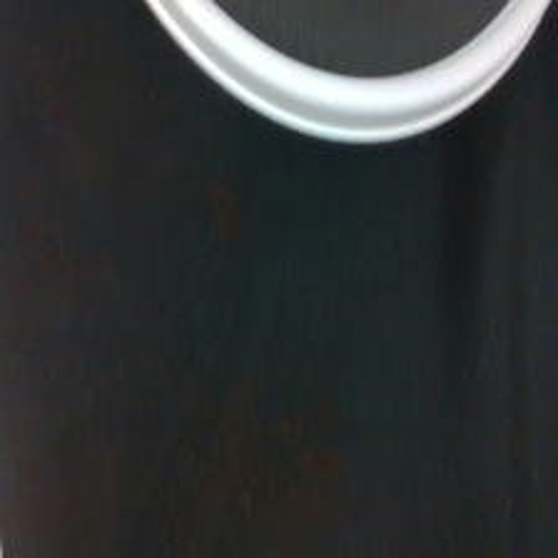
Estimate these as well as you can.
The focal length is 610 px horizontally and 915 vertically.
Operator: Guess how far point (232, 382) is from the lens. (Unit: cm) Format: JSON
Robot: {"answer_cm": 31.1}
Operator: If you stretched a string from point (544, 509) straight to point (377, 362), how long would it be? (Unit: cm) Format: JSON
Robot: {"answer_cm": 10.5}
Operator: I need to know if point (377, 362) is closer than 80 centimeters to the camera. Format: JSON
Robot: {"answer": true}
